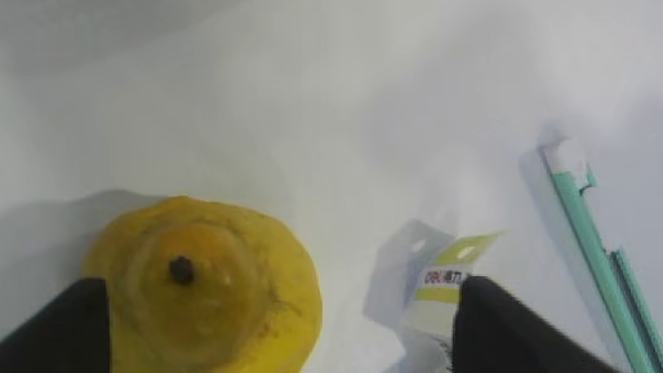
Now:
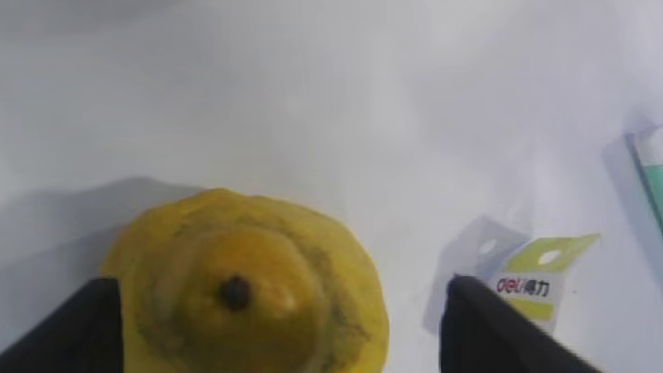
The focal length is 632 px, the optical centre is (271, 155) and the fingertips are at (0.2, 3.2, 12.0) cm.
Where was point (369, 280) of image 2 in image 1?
[303, 269]
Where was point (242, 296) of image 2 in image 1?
[187, 272]
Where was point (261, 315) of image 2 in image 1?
[203, 288]
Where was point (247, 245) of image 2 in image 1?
[193, 235]
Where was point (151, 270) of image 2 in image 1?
[123, 261]
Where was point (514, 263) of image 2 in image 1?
[439, 259]
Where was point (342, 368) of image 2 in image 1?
[276, 336]
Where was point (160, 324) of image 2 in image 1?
[128, 302]
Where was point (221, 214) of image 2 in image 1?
[180, 216]
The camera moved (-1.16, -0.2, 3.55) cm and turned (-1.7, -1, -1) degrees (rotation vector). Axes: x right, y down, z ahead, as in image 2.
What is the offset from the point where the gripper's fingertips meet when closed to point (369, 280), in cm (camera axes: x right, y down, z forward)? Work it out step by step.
Same point in image 1: (303, 269)
Lens distortion: small
With the camera's turn undone = (303, 269) rotated by (1.7, 1, 1) degrees = (312, 250)
Disparity in x = 312 - 369 = -57 px
Pixels from centre = 312 - 271 = 41 px
Depth = (focal length × move right - pixels from centre × move ahead) / disparity = (632 × (-1.16) - 41 × 3.55) / (-57) = (-733.12 - 145.55) / (-57) = -878.67 / (-57) = 15.4 cm
Right of the camera = (x - centre x) × depth / focal length = (369 - 271) × 15.4 / 632 = 2.4 cm
Down from the camera = (y - centre y) × depth / focal length = (280 - 155) × 15.4 / 632 = 3.0 cm
Offset = (right, down, depth) - fingertips = (2.4, 3.0, 15.4) - (0.2, 3.2, 12.0) = (2.2, -0.2, 3.4) cm
Between the fingers? no
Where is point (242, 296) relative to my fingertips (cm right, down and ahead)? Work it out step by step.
Same point in image 1: (187, 272)
Lens distortion: small
With the camera's turn undone = (187, 272) rotated by (1.7, 1, 1) degrees = (197, 251)
Disparity in x = 197 - 242 = -45 px
Pixels from centre = 197 - 271 = -74 px
Depth = (focal length × move right - pixels from centre × move ahead) / disparity = (632 × (-1.16) - (-74) × 3.55) / (-45) = (-733.12 - (-262.7)) / (-45) = -470.42 / (-45) = 10.5 cm
Right of the camera = (x - centre x) × depth / focal length = (242 - 271) × 10.5 / 632 = -0.5 cm
Down from the camera = (y - centre y) × depth / focal length = (296 - 155) × 10.5 / 632 = 2.3 cm
Offset = (right, down, depth) - fingertips = (-0.5, 2.3, 10.5) - (0.2, 3.2, 12.0) = (-0.7, -0.9, -1.5) cm
Between the fingers? maybe
